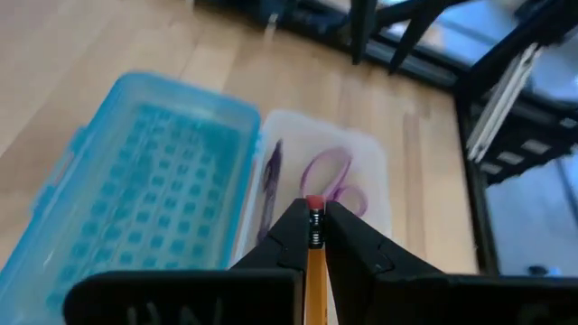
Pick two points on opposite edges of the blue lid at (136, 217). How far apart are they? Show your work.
Real size ≈ 15.9 cm
Opposite edges: (44, 188), (232, 247)
Size in pixels = sqrt((232 - 44)^2 + (247 - 188)^2) = 197 px
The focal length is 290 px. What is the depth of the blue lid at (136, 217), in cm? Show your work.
Distance = focal length * real size / size in pixels = 290 * 15.9 / 197 = 23.4 cm
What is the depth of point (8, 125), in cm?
24.6
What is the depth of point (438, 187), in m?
0.364
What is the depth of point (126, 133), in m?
0.272
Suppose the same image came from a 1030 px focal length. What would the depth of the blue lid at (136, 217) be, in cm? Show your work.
Distance = focal length * real size / size in pixels = 1030 * 15.9 / 197 = 83.1 cm
